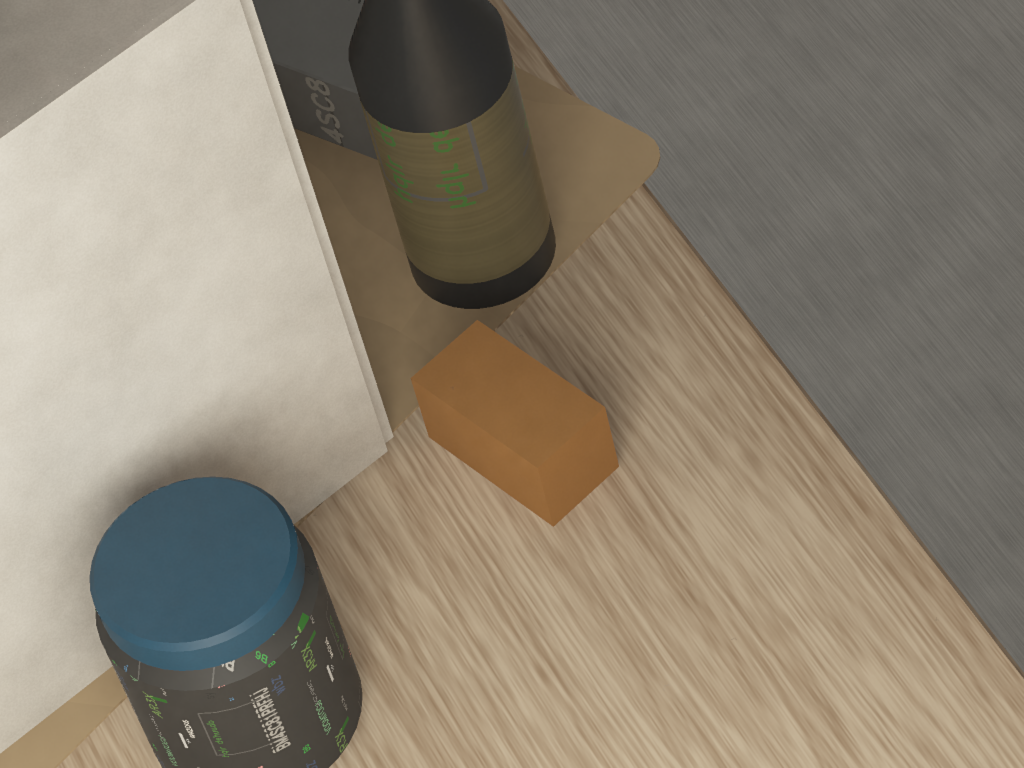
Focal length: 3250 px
- real distance the point at [483, 254] to the point at [473, 223] (cm): 1.8
- the block at pixel [515, 422] → the jar at pixel [224, 630] length (cm): 15.8
- measured depth of the jar at pixel [224, 630] (cm): 103.0
- the block at pixel [515, 422] range from camera (cm): 114.1
- viewer distance to the point at [473, 223] (cm): 118.5
- the point at [444, 178] depth (cm): 116.5
- Distance (the point at [132, 383], the point at [444, 178]) (cm): 15.6
